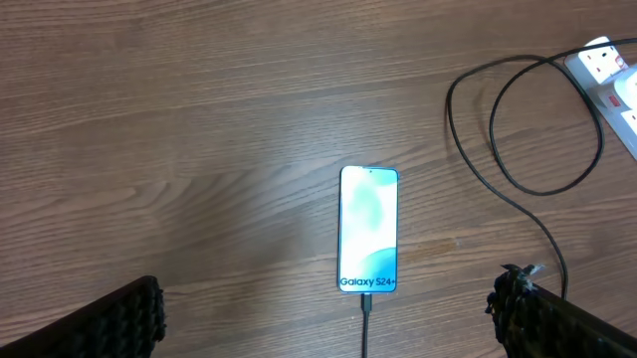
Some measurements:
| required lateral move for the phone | right |
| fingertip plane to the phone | 11 inches |
